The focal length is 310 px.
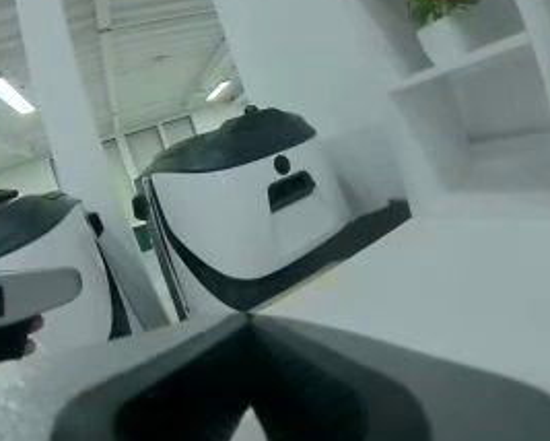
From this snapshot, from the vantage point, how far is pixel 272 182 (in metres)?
0.80

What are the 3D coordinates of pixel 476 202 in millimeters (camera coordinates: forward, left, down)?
(511, -363, -22)

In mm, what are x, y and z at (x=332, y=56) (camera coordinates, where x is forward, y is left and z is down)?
(893, -189, -514)

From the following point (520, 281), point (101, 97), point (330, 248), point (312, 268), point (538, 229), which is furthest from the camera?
point (101, 97)

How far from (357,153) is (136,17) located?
2519 millimetres

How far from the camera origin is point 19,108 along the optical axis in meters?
2.63

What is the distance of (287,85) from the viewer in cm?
115.8

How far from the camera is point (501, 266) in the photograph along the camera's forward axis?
1.110 ft

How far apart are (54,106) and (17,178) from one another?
3.84 meters

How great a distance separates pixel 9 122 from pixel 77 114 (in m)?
3.37

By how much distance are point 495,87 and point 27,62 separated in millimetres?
1677

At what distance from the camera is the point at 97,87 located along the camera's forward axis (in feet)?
11.01

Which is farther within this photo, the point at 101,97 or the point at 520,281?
the point at 101,97

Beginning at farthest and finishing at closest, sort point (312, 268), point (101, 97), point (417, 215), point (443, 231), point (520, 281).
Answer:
point (101, 97)
point (312, 268)
point (417, 215)
point (443, 231)
point (520, 281)

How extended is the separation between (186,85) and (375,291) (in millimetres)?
3998

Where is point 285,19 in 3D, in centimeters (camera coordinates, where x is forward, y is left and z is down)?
(98.3, -4.3, -72.5)

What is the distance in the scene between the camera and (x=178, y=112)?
3.95m

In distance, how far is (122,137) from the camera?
3.75m

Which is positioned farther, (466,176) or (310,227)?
(310,227)

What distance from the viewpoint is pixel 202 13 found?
2.61 m

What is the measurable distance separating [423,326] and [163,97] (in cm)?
403.7

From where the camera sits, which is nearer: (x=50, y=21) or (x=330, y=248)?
(x=330, y=248)

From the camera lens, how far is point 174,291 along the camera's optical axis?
108.2cm
